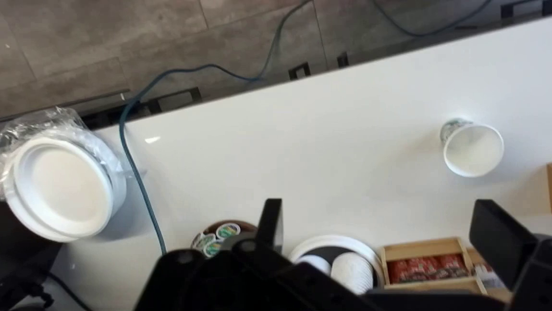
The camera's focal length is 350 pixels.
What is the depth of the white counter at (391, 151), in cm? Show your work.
True span ≈ 37.9 cm
Endpoints: (369, 63), (413, 240)
Span in pixels = √((413 − 369)² + (240 − 63)²) = 182 px
Distance from the camera = focal length × true span / span in pixels = 350 × 37.9 / 182 = 72.9 cm
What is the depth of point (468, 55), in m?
0.60
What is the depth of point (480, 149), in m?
0.58
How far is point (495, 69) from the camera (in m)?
0.60
